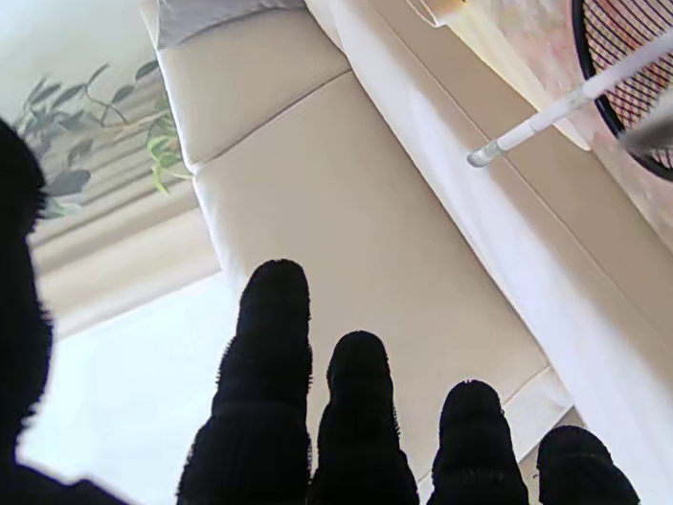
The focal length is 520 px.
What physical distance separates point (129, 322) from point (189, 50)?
1.210 feet

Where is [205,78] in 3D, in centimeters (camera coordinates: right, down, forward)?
(-16.3, -21.8, 64.4)

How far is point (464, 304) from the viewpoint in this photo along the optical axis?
1.466ft

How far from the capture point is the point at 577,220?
18.01 inches

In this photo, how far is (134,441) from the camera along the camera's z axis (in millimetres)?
443

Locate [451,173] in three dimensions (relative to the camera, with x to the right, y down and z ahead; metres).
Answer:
(0.111, -0.076, 0.500)

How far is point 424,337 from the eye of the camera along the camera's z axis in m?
0.44

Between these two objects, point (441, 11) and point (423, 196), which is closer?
point (423, 196)

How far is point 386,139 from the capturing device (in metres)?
0.55

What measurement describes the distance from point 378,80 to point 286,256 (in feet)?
0.77

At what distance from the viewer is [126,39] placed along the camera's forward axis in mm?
726

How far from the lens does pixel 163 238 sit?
553mm

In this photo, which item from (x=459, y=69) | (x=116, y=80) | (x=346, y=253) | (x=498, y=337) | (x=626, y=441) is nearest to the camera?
(x=626, y=441)

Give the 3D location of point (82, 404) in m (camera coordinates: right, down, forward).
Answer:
(-0.227, 0.135, 0.474)

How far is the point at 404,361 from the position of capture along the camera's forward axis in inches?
16.93

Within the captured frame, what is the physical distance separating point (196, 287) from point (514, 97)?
1.240ft

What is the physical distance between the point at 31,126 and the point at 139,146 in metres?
0.17

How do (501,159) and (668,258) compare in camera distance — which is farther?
(501,159)

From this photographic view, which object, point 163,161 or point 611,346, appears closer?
point 611,346

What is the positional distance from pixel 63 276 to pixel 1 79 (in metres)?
0.38

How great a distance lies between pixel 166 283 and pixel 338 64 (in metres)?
0.33

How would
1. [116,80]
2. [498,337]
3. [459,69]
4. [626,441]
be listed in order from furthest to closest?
[116,80] > [459,69] > [498,337] > [626,441]

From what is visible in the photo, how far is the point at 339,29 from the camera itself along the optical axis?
644 mm
